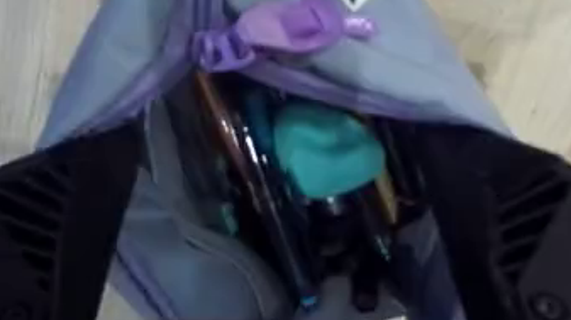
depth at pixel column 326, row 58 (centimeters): 18.8
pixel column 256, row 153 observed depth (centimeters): 21.4
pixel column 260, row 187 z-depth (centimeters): 21.7
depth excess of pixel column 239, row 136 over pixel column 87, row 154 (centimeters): 3.2
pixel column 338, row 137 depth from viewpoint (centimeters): 20.9
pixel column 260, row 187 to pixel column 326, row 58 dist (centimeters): 5.4
